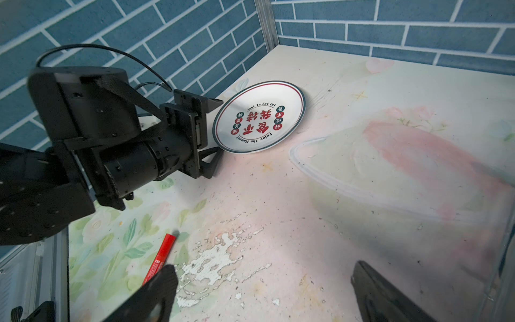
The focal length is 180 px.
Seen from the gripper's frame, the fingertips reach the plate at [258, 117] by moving 0.3 cm to the left, 0.1 cm up and 34.1 cm forward.
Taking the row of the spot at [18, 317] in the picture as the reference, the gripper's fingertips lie above it.
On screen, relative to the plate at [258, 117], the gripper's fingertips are lower.
